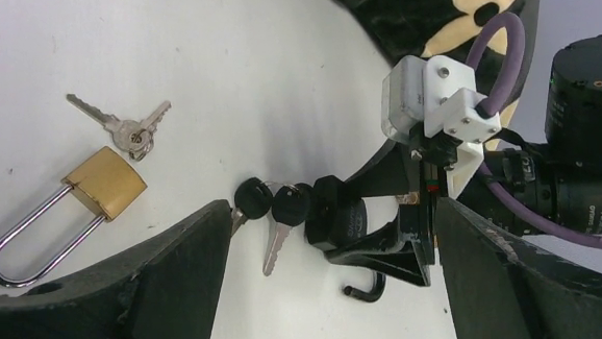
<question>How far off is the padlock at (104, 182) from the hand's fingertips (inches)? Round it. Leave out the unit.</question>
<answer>5</answer>
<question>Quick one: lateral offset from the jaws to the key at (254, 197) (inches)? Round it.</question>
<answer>left by 2</answer>
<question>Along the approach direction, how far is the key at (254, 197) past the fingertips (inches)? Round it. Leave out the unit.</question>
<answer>3</answer>
